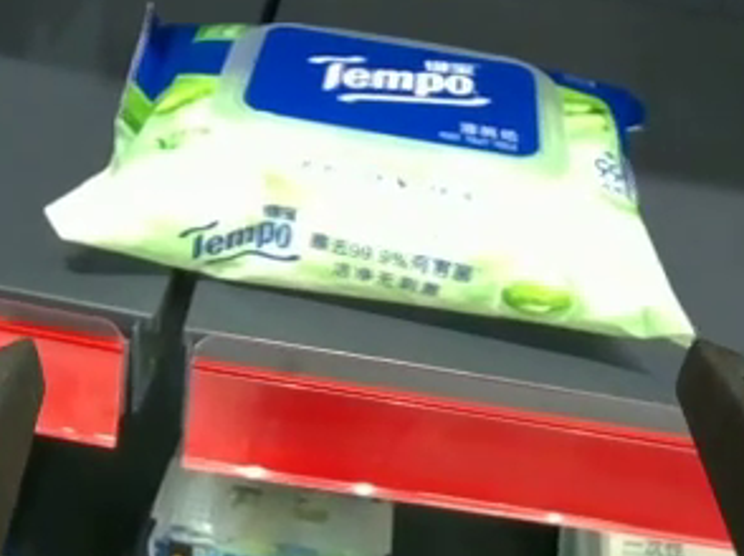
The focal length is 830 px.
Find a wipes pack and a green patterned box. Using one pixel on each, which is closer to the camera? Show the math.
Wipes pack: at (350, 165), depth ≈ 25.3 cm
Green patterned box: at (264, 549), depth ≈ 46.1 cm
Depths: 25.3 < 46.1
Closer to the camera: wipes pack
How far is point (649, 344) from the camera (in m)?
0.289
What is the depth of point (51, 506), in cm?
69.2
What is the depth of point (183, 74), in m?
0.290
